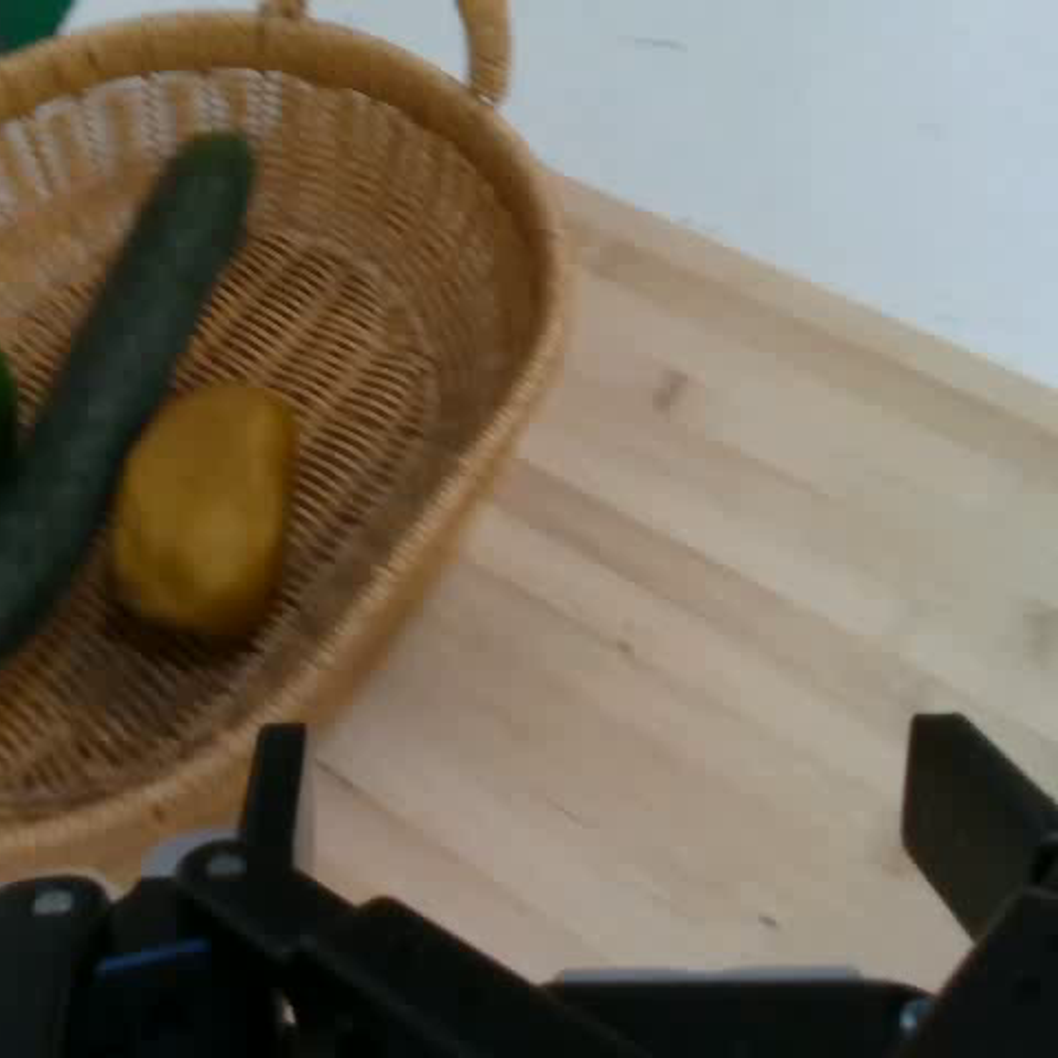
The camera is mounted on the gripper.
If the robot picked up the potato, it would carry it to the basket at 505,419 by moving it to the right in the frame.
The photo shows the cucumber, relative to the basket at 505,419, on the left.
